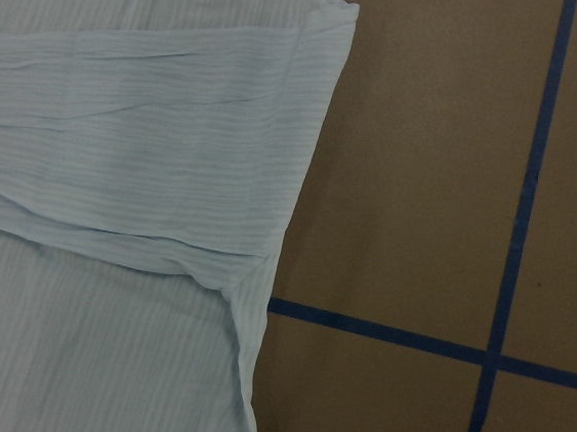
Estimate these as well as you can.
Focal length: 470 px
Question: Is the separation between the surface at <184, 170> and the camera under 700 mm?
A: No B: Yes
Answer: B

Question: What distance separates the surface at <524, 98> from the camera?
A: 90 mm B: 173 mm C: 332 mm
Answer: C

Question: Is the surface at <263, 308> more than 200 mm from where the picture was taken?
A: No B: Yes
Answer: B

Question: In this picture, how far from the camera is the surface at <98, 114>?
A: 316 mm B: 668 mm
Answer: A

